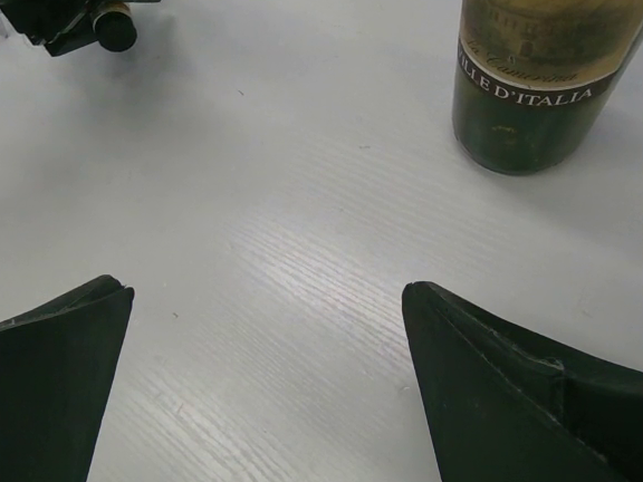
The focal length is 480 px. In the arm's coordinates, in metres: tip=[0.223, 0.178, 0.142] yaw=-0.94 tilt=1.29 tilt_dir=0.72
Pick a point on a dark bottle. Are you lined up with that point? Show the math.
Dark bottle: at (556, 18)
Spot straight below the gripper: (335, 357)
Offset right in the image ≈ 0.105 m
Offset up in the image ≈ 0.096 m
Image right, in the arm's axes = (cos(yaw), sin(yaw)) = (cos(-0.94), sin(-0.94)) = (0.590, -0.808)
Image up, in the arm's axes = (-sin(yaw), cos(yaw)) = (0.808, 0.590)
Move = offset right · image right + offset up · image up = 0.105 · (0.590, -0.808) + 0.096 · (0.808, 0.590) = (0.140, -0.028) m
Goal = tip + move = (0.223, 0.178) + (0.140, -0.028) = (0.363, 0.150) m
Length of the move = √(0.140² + (-0.028)²) = 0.143 m
Lined up (within 0.02 m)? 0.143 ≥ 0.02, so no
